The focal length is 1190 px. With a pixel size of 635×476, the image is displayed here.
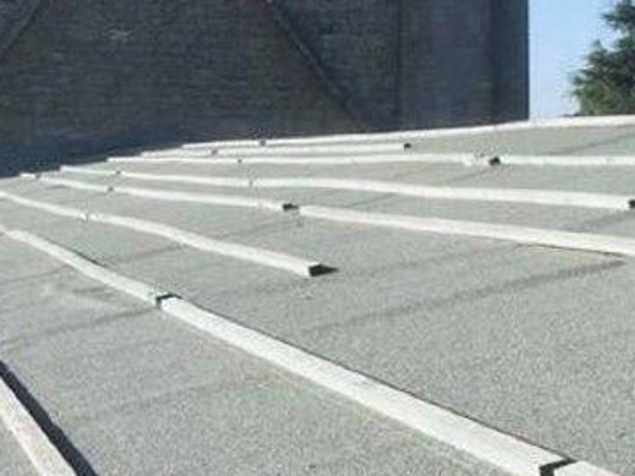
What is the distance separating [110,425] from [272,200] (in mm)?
2672

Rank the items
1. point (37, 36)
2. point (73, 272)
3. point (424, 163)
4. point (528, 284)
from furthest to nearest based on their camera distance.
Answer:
point (37, 36)
point (424, 163)
point (73, 272)
point (528, 284)

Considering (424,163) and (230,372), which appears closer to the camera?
(230,372)

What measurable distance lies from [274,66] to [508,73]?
2.21 meters

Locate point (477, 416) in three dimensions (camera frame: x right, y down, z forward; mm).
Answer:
(218, 251, 1729)

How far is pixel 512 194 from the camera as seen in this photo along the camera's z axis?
3532 mm

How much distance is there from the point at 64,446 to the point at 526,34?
1042cm

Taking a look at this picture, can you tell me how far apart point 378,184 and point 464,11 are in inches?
282

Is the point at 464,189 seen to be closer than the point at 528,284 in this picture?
No

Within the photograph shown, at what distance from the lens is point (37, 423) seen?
204 centimetres

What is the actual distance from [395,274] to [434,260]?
126 mm

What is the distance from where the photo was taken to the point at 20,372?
8.26ft

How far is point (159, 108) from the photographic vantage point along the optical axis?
1090 cm

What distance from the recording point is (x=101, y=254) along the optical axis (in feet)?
13.5

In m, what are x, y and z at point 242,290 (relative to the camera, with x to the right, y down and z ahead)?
(-0.19, 0.13, 3.01)

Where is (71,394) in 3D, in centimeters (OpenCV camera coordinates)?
(-47, 30, 227)

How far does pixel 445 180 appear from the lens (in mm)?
4145

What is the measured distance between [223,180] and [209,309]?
2.96 metres

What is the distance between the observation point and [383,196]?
414cm

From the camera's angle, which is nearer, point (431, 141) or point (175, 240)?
point (175, 240)

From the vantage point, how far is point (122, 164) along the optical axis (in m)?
8.13

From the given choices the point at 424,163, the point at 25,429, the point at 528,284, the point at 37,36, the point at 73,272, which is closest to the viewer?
the point at 25,429

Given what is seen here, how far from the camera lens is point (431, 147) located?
5264 mm
